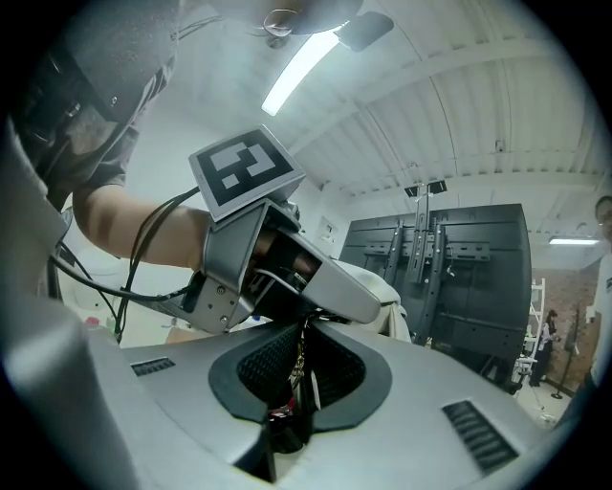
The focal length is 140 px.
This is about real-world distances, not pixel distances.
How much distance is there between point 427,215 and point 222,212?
2.996ft

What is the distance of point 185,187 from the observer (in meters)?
1.53

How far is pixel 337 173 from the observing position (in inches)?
100.49

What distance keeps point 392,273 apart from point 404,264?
95mm

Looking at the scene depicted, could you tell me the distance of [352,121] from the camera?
4.931 ft

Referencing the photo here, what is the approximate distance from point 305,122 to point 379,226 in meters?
1.84

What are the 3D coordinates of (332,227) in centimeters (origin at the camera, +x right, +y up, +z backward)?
(50.0, 30.6, -274.9)

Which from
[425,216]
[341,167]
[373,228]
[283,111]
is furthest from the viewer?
[341,167]

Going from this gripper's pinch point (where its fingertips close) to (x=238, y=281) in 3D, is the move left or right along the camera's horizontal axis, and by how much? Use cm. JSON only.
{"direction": "left", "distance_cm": 4.2}

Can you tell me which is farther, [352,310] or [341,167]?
[341,167]

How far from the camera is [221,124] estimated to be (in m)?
1.73

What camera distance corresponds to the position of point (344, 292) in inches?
4.53

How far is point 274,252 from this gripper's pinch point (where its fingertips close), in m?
0.05

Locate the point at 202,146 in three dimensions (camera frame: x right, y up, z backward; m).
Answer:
(-1.546, 1.430, -1.630)

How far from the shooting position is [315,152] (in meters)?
2.24

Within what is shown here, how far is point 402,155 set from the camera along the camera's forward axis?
1663mm

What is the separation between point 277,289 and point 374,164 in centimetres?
257.2

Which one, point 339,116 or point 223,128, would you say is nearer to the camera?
point 339,116

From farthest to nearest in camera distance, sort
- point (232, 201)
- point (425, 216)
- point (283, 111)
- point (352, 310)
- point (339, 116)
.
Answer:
point (283, 111), point (339, 116), point (425, 216), point (352, 310), point (232, 201)

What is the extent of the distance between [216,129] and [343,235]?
300.9 cm

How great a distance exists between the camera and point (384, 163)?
1.94m

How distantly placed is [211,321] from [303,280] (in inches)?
3.51

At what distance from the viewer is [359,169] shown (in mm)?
2282

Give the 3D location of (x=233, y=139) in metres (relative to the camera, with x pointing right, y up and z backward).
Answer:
(-0.063, 0.090, -0.101)

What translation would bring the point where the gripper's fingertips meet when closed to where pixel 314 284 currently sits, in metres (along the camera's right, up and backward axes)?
(0.013, 0.020, -0.005)

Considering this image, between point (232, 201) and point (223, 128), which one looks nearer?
point (232, 201)

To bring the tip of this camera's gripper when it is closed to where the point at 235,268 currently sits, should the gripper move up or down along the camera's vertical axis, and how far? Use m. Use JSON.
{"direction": "up", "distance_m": 0.035}
